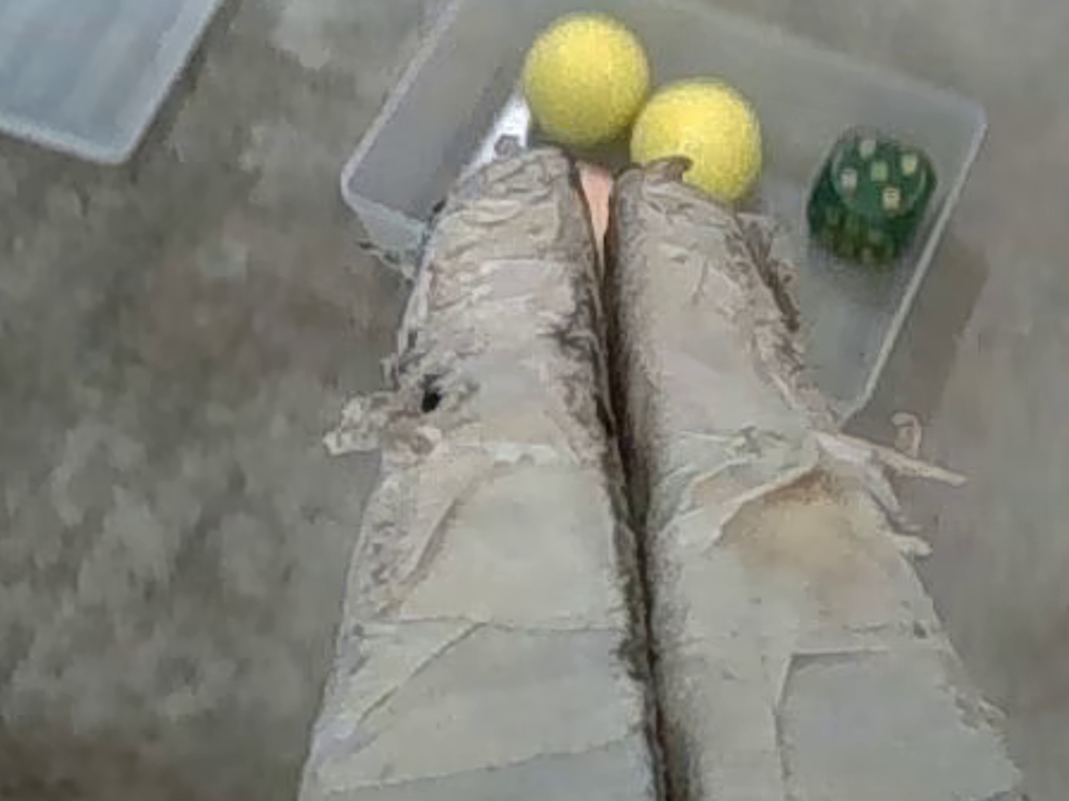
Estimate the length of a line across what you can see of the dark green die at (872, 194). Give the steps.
Actual size ≈ 6.2 cm
Endpoints: (850, 261), (891, 139)
Size in pixels = sqrt((891 - 850)^2 + (261 - 139)^2) = 129 px
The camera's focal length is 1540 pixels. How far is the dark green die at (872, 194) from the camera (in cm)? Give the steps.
Distance = focal length * actual size / size in pixels = 1540 * 6.2 / 129 = 74.0 cm
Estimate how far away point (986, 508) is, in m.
0.718
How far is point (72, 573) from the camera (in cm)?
73.2
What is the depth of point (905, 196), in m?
0.735
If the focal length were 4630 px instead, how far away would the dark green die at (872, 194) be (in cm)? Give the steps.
Distance = focal length * actual size / size in pixels = 4630 * 6.2 / 129 = 222.5 cm
